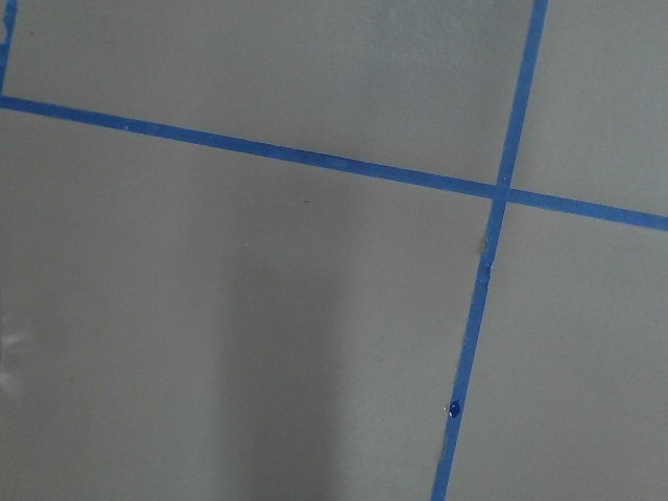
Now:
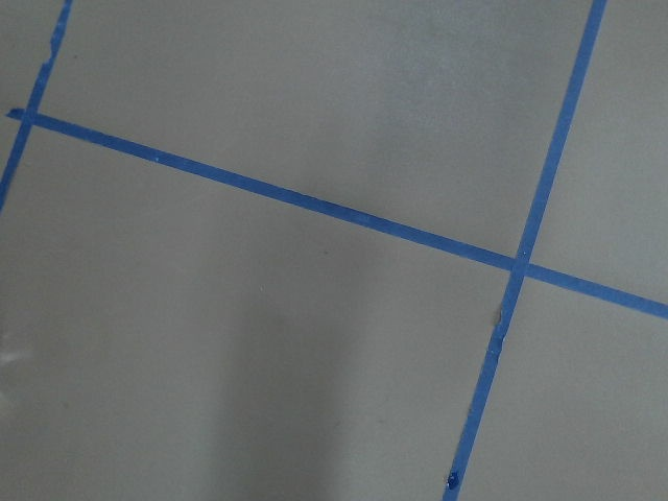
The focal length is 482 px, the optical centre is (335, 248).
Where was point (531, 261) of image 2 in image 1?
[512, 186]
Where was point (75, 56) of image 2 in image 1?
[31, 32]
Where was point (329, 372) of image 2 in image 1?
[323, 318]
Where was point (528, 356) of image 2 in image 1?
[517, 280]
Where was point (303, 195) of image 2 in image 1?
[277, 147]
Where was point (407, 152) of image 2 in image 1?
[377, 91]
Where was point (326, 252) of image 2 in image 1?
[306, 201]
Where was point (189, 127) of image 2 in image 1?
[155, 91]
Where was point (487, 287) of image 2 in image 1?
[471, 217]
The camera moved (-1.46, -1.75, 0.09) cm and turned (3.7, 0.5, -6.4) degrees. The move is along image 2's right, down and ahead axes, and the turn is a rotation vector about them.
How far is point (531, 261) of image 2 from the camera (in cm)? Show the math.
In image 1: (512, 186)
Lens distortion: small
Corrected for the turn = (512, 186) rotated by (-3.7, -0.5, 6.4) degrees = (510, 237)
Parallax in y = 237 - 261 = -24 px
Pixels from centre = 237 - 248 = -11 px
Depth = (focal length * move down - pixels from centre * move ahead) / parallax = (482 * (-1.75) - (-11) * 0.09) / (-24) = (-843.5 - (-0.99)) / (-24) = -842.51 / (-24) = 35.1 cm
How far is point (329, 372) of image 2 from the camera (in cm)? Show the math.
In image 1: (323, 318)
Lens distortion: small
Corrected for the turn = (323, 318) rotated by (-3.7, -0.5, 6.4) degrees = (309, 348)
Parallax in y = 348 - 372 = -24 px
Pixels from centre = 348 - 248 = 100 px
Depth = (focal length * move down - pixels from centre * move ahead) / parallax = (482 * (-1.75) - 100 * 0.09) / (-24) = (-843.5 - 9) / (-24) = -852.5 / (-24) = 35.5 cm
